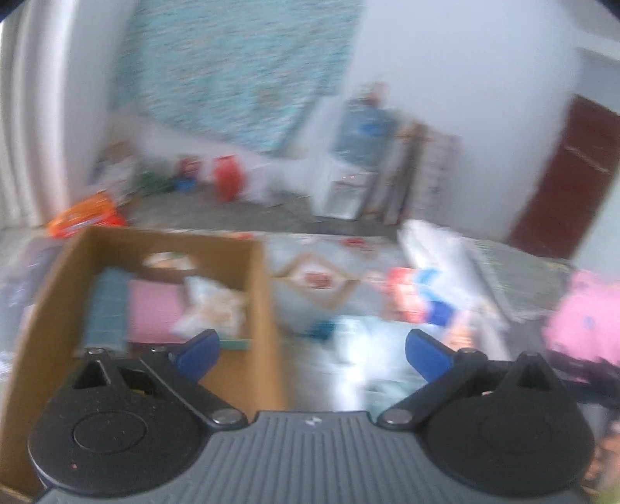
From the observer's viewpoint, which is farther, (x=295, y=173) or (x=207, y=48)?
(x=295, y=173)

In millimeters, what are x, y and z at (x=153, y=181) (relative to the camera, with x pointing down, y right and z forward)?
(-525, -986, 1572)

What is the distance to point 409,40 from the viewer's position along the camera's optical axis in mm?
1342

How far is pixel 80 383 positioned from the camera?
2.40 inches

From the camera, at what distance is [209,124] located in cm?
156.1

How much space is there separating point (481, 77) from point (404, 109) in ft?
2.387

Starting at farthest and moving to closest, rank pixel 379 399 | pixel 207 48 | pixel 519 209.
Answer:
pixel 519 209, pixel 207 48, pixel 379 399

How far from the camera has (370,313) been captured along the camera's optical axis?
1.841 feet

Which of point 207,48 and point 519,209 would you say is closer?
point 207,48

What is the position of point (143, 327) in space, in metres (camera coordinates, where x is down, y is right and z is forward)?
(0.084, -0.231, 0.346)

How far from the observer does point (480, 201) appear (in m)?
2.173

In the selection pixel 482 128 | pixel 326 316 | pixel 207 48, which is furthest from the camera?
pixel 482 128

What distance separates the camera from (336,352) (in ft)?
1.129

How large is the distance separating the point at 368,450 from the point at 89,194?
178.5 centimetres

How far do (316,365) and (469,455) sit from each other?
28.9 cm

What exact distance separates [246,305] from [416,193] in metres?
1.767

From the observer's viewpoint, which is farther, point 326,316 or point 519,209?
point 519,209

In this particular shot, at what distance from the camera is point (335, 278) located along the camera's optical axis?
24.13 inches

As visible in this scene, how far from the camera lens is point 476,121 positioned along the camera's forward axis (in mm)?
1720

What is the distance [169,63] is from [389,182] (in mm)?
1617

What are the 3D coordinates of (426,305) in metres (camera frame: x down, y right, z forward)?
(0.076, 0.218, 0.520)

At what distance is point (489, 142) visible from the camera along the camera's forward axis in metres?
1.836

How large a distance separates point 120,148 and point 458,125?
233.4cm
